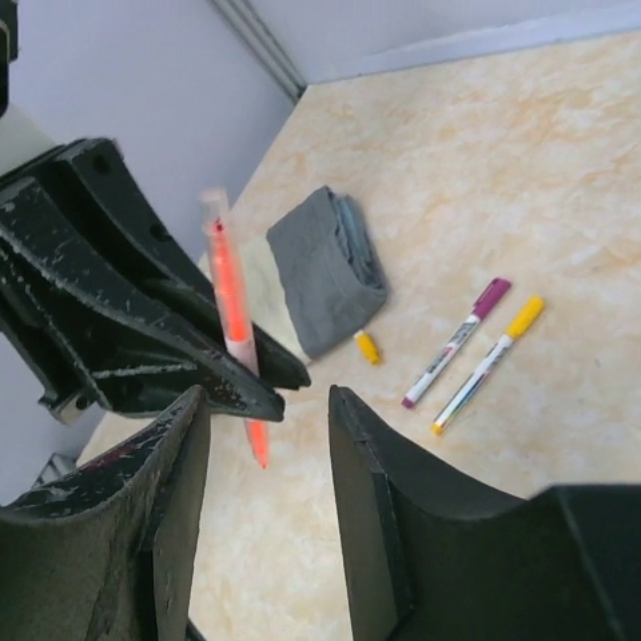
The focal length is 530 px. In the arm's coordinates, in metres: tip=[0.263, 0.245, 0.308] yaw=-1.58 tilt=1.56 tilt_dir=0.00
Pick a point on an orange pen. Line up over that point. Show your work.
Orange pen: pixel (226, 273)
Where the gripper would land: (551, 589)
Error right in the image: about -0.005 m
Error up in the image: about 0.038 m
Image right, in the arm's axes = (cos(yaw), sin(yaw)) = (cos(-1.58), sin(-1.58)) = (-0.009, -1.000)
Image up, in the arm's axes = (-sin(yaw), cos(yaw)) = (1.000, -0.009)
Move = error right * image right + error up * image up = -0.005 * (-0.009, -1.000) + 0.038 * (1.000, -0.009) = (0.038, 0.005) m
Goal = tip + move = (0.263, 0.245) + (0.038, 0.005) = (0.301, 0.250) m
Length of the move = sqrt(0.038^2 + 0.005^2) = 0.038 m
Lined up already (within 0.02 m)? 0.038 >= 0.02, so no
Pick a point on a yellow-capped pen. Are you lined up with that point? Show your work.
Yellow-capped pen: pixel (526, 317)
Where the gripper would land: (551, 589)
Error right in the image: about 0.046 m (measured in the arm's xy plane; from this camera angle, the point appears left of the landing spot)
Error up in the image: about 0.192 m
Image right, in the arm's axes = (cos(yaw), sin(yaw)) = (cos(-1.58), sin(-1.58)) = (-0.009, -1.000)
Image up, in the arm's axes = (-sin(yaw), cos(yaw)) = (1.000, -0.009)
Move = error right * image right + error up * image up = 0.046 * (-0.009, -1.000) + 0.192 * (1.000, -0.009) = (0.192, -0.048) m
Goal = tip + move = (0.263, 0.245) + (0.192, -0.048) = (0.455, 0.197) m
Length of the move = sqrt(0.192^2 + (-0.048)^2) = 0.198 m
Lined up (within 0.02 m)? 0.198 >= 0.02, so no
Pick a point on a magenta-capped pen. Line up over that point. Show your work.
Magenta-capped pen: pixel (500, 286)
Where the gripper would land: (551, 589)
Error right in the image: about 0.036 m (measured in the arm's xy plane; from this camera angle, the point appears left of the landing spot)
Error up in the image: about 0.231 m
Image right, in the arm's axes = (cos(yaw), sin(yaw)) = (cos(-1.58), sin(-1.58)) = (-0.009, -1.000)
Image up, in the arm's axes = (-sin(yaw), cos(yaw)) = (1.000, -0.009)
Move = error right * image right + error up * image up = 0.036 * (-0.009, -1.000) + 0.231 * (1.000, -0.009) = (0.231, -0.038) m
Goal = tip + move = (0.263, 0.245) + (0.231, -0.038) = (0.494, 0.207) m
Length of the move = sqrt(0.231^2 + (-0.038)^2) = 0.234 m
Lined up already (within 0.02 m)? 0.234 >= 0.02, so no
